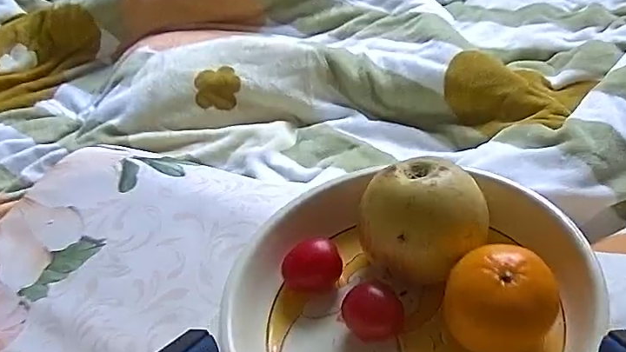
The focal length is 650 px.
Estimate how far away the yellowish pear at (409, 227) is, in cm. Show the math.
Actual size ~ 6.9 cm
Opposite edges: (371, 262), (469, 174)
Size in pixels = sqrt((469 - 371)**2 + (262 - 174)**2) = 132 px
Distance from the camera = focal length * actual size / size in pixels = 650 * 6.9 / 132 = 34.0 cm
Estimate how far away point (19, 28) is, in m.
0.930
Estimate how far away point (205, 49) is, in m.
0.839
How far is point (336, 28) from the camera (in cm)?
90.1
